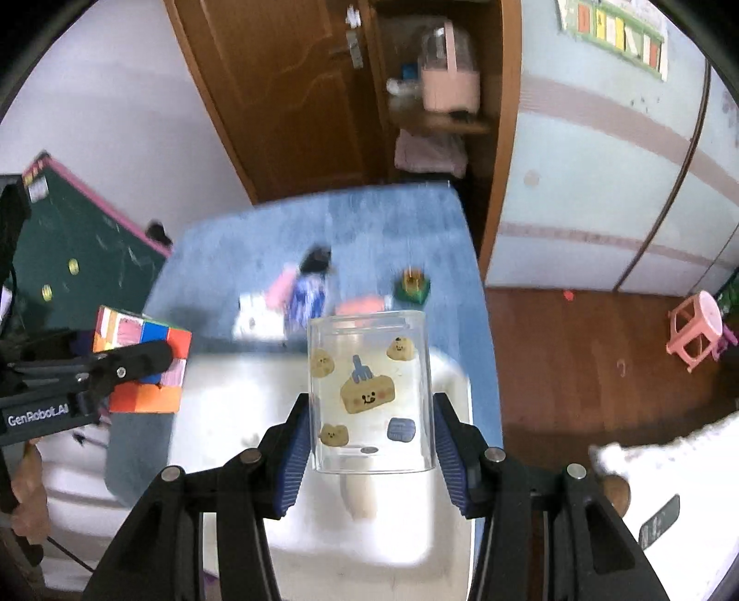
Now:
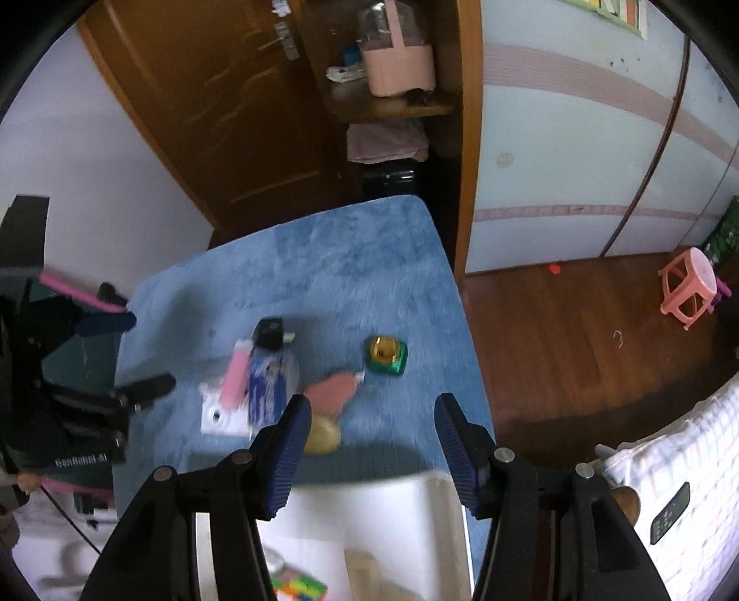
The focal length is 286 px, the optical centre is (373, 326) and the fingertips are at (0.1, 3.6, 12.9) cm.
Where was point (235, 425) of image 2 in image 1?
[270, 330]
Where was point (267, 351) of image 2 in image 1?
[312, 272]
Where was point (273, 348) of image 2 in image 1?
[318, 270]
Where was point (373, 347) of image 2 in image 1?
[403, 277]
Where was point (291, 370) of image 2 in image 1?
[330, 288]
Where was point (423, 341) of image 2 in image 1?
[443, 287]
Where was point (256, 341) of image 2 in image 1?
[303, 266]
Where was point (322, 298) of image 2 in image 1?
[364, 248]
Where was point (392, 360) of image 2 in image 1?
[416, 289]
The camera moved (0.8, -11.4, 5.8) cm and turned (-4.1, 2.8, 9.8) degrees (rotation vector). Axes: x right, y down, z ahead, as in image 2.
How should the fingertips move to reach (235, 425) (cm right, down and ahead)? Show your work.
Same point in image 1: (270, 330)
Lens distortion: too large to triangulate
Depth by eye ≈ 30.6 cm
Right of the camera ≈ -16.9 cm
Down from the camera ≈ 12.1 cm
From the fingertips = (right, down, depth) − fingertips = (-16.9, 12.1, 30.6) − (0.1, 3.6, 12.9) = (-17.0, 8.5, 17.7) cm
Would closing now pinch that exact spot? no
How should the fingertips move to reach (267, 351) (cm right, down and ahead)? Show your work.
Same point in image 1: (312, 272)
Lens distortion: small
Without the rotation = (312, 272) rotated by (4.1, -2.8, -9.8) degrees = (286, 263)
Shift in y = 263 − 351 = -88 px
Pixels from centre = 263 − 326 = -63 px
Depth = (focal length × move down − pixels from centre × move ahead) ÷ shift = (286 × (-11.4) − (-63) × 5.8) ÷ (-88) = (-3260.4 − (-365.4)) ÷ (-88) = -2895 ÷ (-88) = 32.9 cm
Right of the camera ≈ -12.9 cm
Down from the camera ≈ 3.0 cm
From the fingertips = (right, down, depth) − fingertips = (-12.9, 3.0, 32.9) − (0.1, 3.6, 12.9) = (-13.0, -0.6, 20.0) cm
Would closing now pinch that exact spot? no
